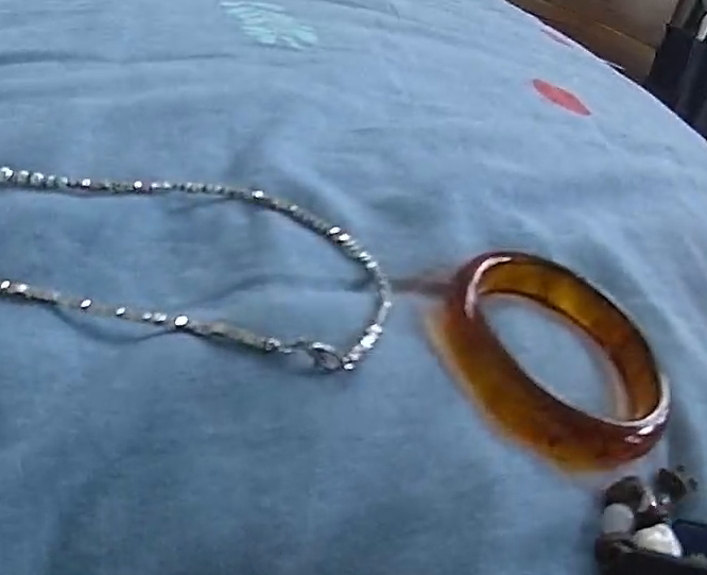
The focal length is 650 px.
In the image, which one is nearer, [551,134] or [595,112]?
[551,134]

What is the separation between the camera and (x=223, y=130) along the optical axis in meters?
0.226

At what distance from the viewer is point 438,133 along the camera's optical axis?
0.287m

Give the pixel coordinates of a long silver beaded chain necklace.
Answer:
(89, 270)

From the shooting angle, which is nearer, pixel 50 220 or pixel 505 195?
pixel 50 220

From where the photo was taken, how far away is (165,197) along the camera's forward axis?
0.608ft

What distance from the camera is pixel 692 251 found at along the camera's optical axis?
0.997ft

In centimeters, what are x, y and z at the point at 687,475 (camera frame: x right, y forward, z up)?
(10.0, 16.7, -4.5)

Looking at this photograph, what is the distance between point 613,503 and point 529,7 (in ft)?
5.483

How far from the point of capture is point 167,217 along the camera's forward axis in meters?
0.178

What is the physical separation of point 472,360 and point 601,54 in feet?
6.028

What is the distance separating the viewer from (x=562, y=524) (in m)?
0.138

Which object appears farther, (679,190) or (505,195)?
(679,190)

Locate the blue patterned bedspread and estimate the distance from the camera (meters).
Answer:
[153, 454], 0.119 meters

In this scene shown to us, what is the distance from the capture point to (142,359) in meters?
0.136

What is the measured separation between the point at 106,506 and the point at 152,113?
15.9cm

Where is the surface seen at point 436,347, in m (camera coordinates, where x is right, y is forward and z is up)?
(0.021, 0.168, -0.015)

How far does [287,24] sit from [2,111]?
8.22 inches

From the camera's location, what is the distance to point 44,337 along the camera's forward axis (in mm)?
133
